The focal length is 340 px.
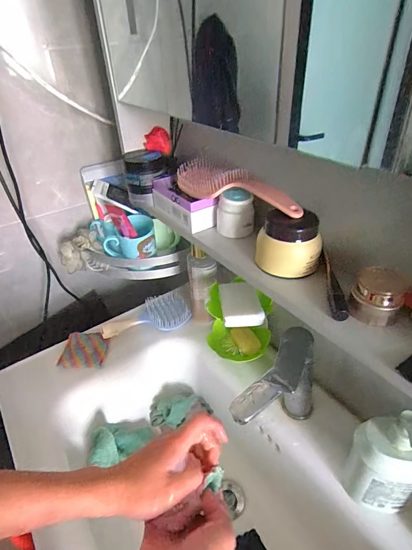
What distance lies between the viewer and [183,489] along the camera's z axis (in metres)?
0.347

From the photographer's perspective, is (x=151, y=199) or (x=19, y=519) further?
(x=151, y=199)

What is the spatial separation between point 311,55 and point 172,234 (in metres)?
0.760

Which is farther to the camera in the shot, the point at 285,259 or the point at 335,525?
the point at 335,525

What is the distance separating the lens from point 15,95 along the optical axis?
0.624 m

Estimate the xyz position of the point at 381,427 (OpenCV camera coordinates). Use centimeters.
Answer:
(20.7, 18.0, 39.5)

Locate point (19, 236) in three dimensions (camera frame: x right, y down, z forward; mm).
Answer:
(-403, -82, 724)

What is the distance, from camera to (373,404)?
0.506 m

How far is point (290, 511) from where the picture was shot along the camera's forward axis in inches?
20.59

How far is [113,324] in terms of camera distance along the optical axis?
706mm

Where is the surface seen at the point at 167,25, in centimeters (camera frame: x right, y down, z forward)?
(-7.8, -50.9, 68.4)

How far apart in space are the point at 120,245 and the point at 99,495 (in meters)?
0.497

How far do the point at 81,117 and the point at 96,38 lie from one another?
0.137 meters

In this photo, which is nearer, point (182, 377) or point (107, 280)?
point (182, 377)

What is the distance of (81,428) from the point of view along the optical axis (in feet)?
2.013

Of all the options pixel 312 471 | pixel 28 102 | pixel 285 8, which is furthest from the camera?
pixel 285 8

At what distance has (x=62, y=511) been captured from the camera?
321 millimetres

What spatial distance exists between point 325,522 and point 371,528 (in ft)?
0.220

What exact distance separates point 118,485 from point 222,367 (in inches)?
14.11

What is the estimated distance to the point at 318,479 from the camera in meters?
0.516

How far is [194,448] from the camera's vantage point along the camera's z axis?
41.1 centimetres

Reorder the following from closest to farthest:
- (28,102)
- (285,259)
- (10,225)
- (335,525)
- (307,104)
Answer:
(285,259), (335,525), (28,102), (10,225), (307,104)

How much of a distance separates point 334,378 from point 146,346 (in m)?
0.357
